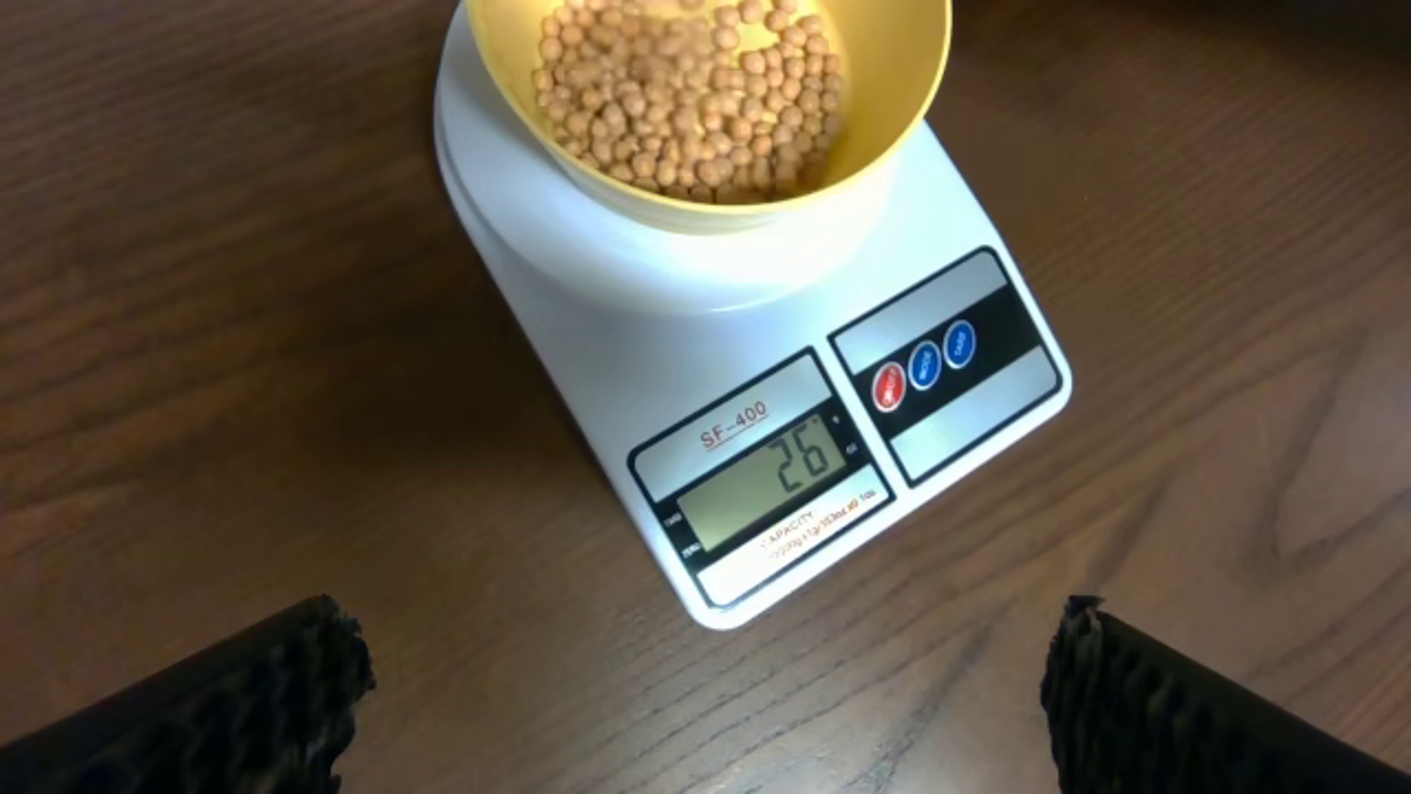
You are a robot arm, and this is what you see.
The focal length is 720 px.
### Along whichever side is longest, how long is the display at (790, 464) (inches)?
2.0 in

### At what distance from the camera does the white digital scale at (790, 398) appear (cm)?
22.1 cm

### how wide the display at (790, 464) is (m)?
0.018 m

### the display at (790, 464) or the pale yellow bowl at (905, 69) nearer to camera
the pale yellow bowl

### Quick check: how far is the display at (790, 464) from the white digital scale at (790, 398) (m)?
0.020 m

